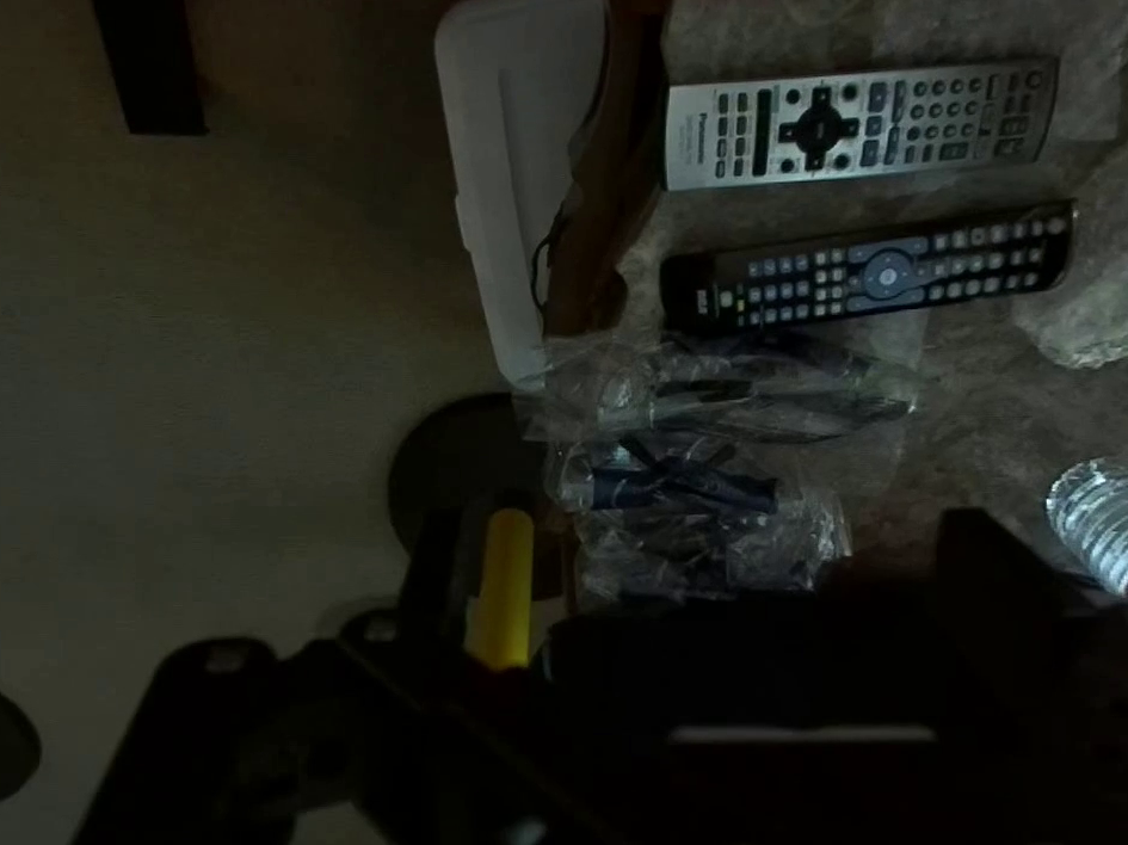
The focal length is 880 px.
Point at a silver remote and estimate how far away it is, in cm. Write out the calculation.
Position in the image: (860, 125)
Edges: (663, 140), (1051, 111)
Size in pixels = sqrt((1051 - 663)**2 + (140 - 111)**2) = 389 px
True size ~ 19.4 cm
Depth = focal length * true size / size in pixels = 880 * 19.4 / 389 = 43.9 cm
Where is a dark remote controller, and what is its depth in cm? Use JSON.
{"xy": [869, 270], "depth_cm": 45.8}
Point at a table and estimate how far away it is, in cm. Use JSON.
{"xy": [978, 451], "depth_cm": 54.1}
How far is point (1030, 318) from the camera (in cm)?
49.2
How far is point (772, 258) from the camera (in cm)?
45.5
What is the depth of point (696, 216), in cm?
46.2
